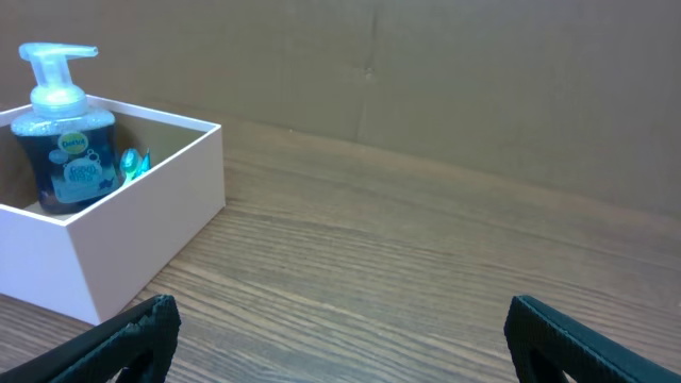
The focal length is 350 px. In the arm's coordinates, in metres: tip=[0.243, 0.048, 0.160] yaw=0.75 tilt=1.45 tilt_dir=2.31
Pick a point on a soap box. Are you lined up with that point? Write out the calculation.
Soap box: pixel (81, 259)
Where the gripper would land if lowered straight down: below the image
Gap right in the image ≈ -0.162 m
Gap up in the image ≈ 0.108 m
Image right, in the arm's axes = (cos(yaw), sin(yaw)) = (cos(0.75), sin(0.75)) = (0.732, 0.682)
Image up, in the arm's axes = (-sin(yaw), cos(yaw)) = (-0.682, 0.732)
Move = gap right · image right + gap up · image up = -0.162 · (0.732, 0.682) + 0.108 · (-0.682, 0.732) = (-0.192, -0.031) m
Goal = tip + move = (0.243, 0.048) + (-0.192, -0.031) = (0.051, 0.017) m
Distance to move = √((-0.192)² + (-0.031)²) = 0.194 m
Lined up (within 0.02 m)? 0.194 ≥ 0.02, so no
